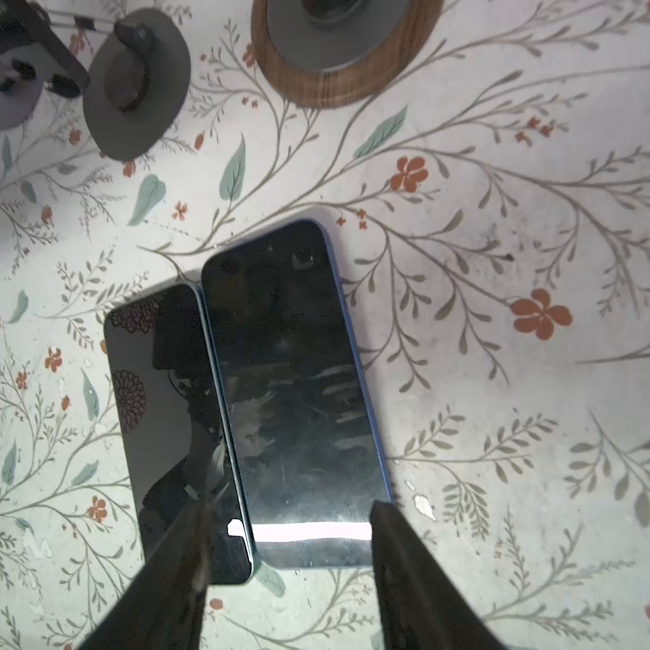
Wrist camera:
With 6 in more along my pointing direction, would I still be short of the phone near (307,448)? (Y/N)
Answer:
N
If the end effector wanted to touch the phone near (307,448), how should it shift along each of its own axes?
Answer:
0.3 in to the right, 1.5 in down, 2.5 in forward
